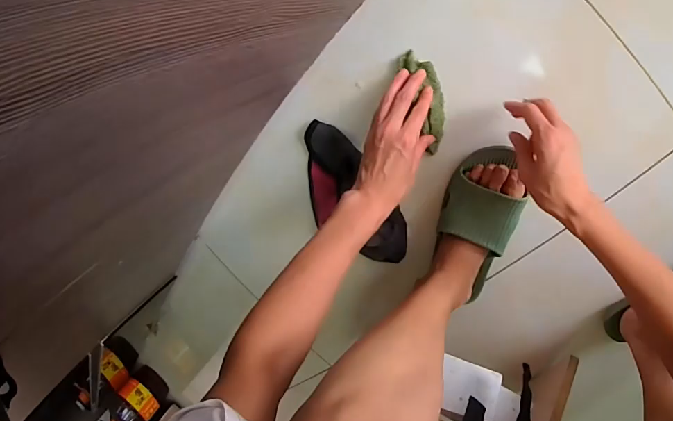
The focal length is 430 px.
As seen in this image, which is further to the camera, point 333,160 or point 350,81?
point 333,160

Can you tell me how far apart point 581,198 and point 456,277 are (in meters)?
0.195

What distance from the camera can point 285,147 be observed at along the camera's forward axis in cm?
66.1

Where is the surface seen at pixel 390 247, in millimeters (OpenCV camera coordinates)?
(78, 54, 617)

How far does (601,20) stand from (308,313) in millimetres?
441

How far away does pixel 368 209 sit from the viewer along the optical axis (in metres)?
0.465

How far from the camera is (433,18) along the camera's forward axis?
46.0 centimetres

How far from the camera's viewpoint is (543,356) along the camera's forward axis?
63.2 cm

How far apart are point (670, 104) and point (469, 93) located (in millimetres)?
251

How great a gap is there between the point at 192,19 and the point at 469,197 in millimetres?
385

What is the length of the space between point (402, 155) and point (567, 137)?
180 millimetres

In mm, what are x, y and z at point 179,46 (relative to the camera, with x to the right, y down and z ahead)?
(-95, -87, 220)

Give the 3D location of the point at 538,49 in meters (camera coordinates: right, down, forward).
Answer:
(0.222, -0.183, 0.417)

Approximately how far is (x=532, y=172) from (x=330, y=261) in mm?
221

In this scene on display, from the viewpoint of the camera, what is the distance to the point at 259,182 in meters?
0.725

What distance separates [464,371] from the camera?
57.0 cm

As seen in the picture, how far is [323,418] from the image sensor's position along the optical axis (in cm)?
24.1

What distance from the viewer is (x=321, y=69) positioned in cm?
56.9

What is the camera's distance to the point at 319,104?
1.947 feet
